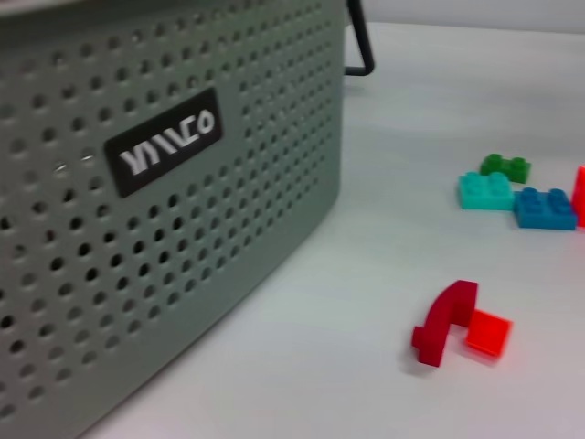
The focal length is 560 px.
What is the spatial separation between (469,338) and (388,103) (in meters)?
0.350

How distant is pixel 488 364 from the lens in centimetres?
24.5

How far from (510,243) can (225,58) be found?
0.663 ft

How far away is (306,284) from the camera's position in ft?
0.990

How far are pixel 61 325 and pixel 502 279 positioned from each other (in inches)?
8.64

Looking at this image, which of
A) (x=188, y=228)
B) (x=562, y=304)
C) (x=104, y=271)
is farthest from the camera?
(x=562, y=304)

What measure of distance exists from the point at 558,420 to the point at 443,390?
43 millimetres

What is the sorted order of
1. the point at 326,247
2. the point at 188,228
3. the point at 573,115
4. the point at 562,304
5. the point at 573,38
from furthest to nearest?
the point at 573,38 → the point at 573,115 → the point at 326,247 → the point at 562,304 → the point at 188,228

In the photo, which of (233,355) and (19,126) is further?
(233,355)

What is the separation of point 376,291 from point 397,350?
45 mm

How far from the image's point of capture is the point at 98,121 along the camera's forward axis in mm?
179

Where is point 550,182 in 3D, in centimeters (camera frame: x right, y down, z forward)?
(18.4, -2.9, 39.2)

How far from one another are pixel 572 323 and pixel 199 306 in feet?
0.573

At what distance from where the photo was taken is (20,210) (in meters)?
0.166

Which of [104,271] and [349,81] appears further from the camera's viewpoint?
[349,81]

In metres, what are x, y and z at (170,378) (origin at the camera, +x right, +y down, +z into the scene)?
(-0.051, 0.068, 0.247)

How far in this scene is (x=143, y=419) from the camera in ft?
0.749

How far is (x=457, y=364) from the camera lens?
0.808 ft

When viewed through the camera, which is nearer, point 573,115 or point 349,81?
point 573,115

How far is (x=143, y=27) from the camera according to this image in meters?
0.185

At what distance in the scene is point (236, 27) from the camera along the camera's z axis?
22.5 cm

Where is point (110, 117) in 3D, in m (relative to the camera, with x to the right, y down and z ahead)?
(-0.058, -0.035, 0.183)

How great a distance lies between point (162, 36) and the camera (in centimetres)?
19.2
